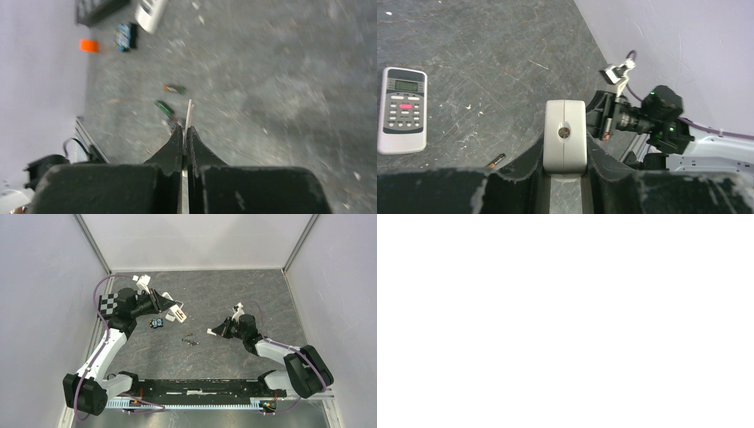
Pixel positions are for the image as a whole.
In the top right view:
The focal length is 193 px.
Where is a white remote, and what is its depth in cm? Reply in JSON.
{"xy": [402, 111], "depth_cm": 28.5}
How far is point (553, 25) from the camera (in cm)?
63.8
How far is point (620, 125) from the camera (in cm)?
40.4
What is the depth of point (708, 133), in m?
0.410
